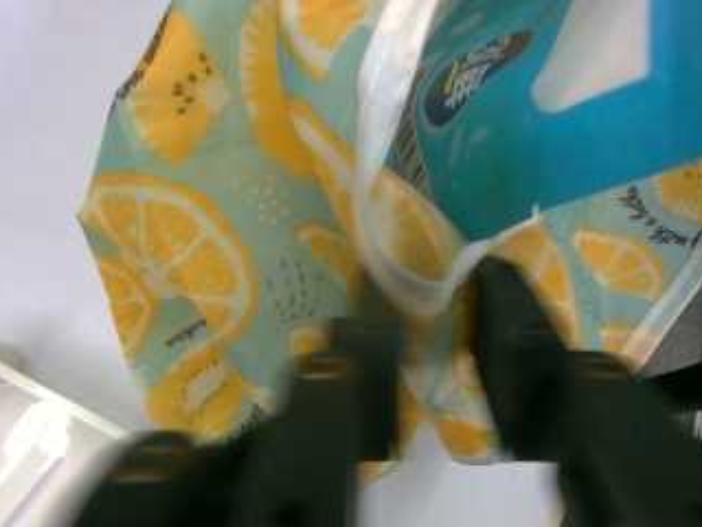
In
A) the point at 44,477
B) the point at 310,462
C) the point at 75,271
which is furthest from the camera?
the point at 75,271

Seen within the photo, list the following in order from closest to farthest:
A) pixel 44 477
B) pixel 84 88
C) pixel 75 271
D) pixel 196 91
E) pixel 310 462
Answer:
pixel 310 462 → pixel 196 91 → pixel 44 477 → pixel 75 271 → pixel 84 88

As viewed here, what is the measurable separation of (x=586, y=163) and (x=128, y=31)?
0.310 m

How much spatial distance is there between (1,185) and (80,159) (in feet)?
0.123

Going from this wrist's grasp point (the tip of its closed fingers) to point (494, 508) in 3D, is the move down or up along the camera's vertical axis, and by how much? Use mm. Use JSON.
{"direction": "down", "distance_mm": 143}

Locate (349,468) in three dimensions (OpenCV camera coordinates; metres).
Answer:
(0.000, 0.023, 0.053)

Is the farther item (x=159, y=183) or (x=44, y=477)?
(x=44, y=477)

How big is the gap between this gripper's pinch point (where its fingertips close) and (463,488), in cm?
21.9

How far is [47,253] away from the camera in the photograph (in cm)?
25.3

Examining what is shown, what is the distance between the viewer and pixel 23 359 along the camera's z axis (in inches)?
9.38

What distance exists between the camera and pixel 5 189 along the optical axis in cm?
25.5

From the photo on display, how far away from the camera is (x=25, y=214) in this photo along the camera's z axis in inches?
10.01

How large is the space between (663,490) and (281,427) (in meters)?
0.043

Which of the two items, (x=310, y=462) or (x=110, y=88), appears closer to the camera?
(x=310, y=462)

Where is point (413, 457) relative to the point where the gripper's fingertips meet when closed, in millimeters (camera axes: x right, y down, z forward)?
(18, 107, 165)

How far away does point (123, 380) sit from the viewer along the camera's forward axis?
24.7cm

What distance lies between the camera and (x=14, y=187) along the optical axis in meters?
0.256

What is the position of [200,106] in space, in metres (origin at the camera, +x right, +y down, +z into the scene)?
(-0.030, -0.032, 0.098)

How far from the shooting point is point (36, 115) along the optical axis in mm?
268

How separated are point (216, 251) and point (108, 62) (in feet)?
0.755

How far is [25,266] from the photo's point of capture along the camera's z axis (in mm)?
248

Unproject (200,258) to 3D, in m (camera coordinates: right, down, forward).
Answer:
(-0.036, -0.001, 0.117)

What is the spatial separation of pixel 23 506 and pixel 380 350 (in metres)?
0.230

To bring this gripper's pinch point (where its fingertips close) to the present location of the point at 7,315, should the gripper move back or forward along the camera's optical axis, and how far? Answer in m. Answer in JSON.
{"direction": "forward", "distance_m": 0.129}

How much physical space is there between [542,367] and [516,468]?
263mm

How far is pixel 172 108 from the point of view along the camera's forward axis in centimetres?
9.8

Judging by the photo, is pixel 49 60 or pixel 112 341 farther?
pixel 49 60
